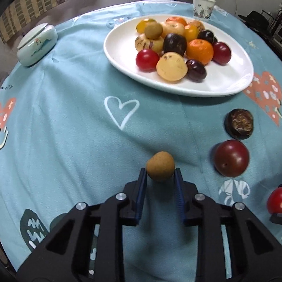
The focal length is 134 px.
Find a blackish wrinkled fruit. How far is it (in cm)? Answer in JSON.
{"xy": [238, 124], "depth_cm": 13.7}
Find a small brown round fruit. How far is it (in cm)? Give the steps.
Pixel: (160, 166)
Endpoints: (150, 177), (172, 157)
Span in the image = √((172 − 150)² + (177 − 157)²) = 30 px
Actual span ≈ 2.7 cm
Depth = focal length × actual span ÷ span in the image = 134 × 2.7 ÷ 30 = 12.1 cm
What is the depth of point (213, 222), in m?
0.054
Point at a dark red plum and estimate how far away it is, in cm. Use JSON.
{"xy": [231, 157], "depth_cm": 11.1}
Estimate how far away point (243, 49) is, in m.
0.180
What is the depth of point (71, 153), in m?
0.129
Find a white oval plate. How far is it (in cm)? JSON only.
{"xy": [224, 82], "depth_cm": 17.3}
